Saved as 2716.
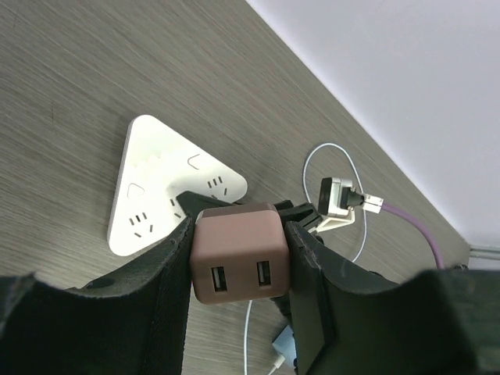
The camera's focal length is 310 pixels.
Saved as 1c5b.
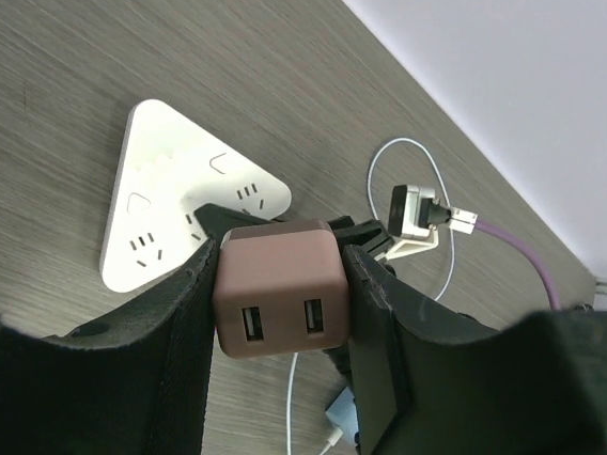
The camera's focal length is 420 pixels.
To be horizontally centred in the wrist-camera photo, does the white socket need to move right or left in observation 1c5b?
right
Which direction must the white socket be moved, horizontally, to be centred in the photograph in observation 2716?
right
